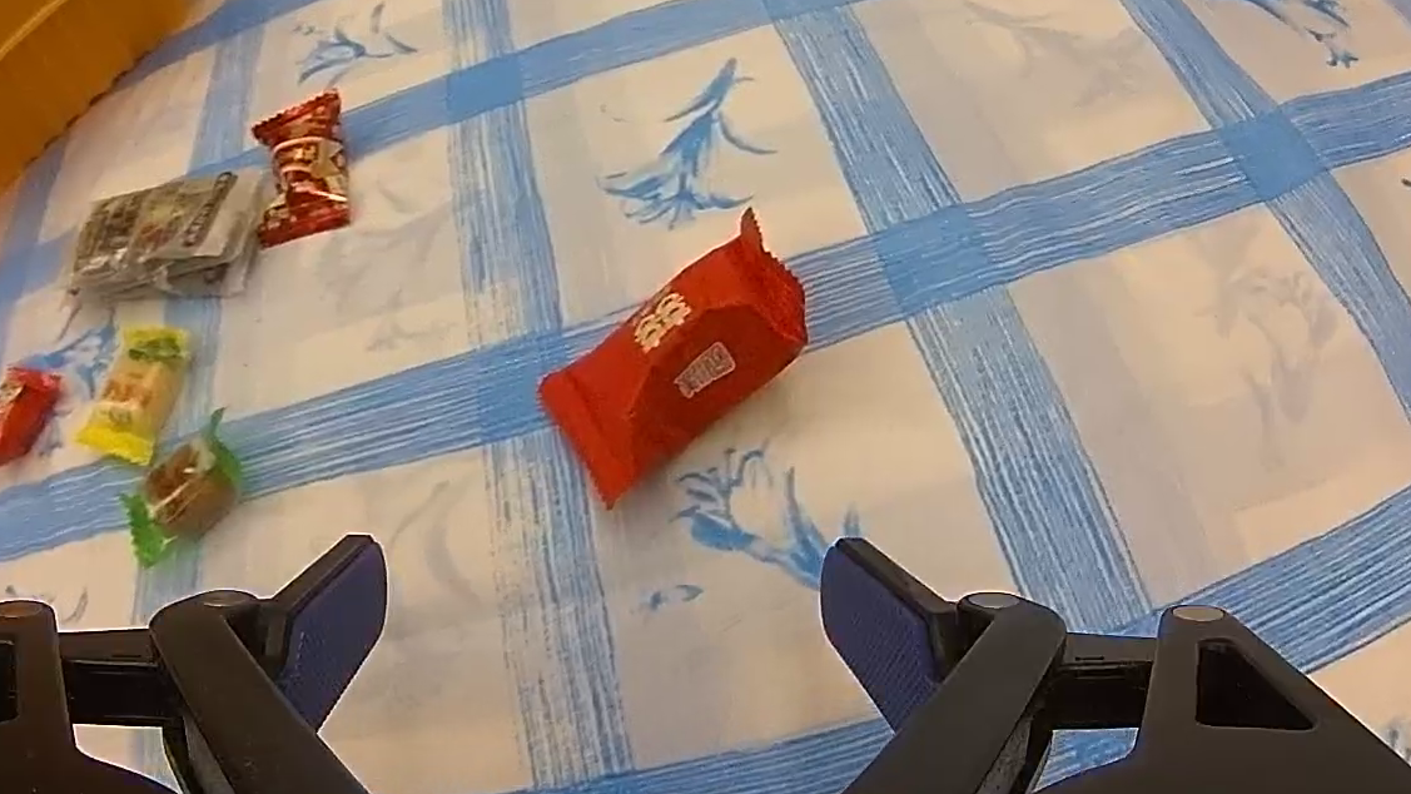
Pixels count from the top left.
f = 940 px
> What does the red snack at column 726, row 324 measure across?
Around 3.1 cm.
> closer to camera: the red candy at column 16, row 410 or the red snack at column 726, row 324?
The red snack.
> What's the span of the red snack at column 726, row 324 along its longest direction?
Around 6.3 cm.
